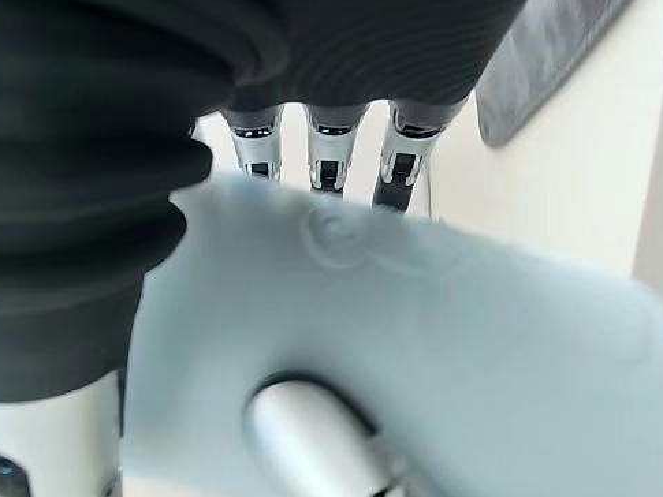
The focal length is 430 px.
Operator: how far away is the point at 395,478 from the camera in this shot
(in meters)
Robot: ~0.093m
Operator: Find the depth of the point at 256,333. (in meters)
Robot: ~0.097m
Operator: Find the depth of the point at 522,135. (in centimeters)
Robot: ~40.6cm
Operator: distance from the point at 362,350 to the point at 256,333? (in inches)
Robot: ~1.0in
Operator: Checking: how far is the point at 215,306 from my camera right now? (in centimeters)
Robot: ~9.5cm
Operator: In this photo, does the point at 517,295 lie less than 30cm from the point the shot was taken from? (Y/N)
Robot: Y
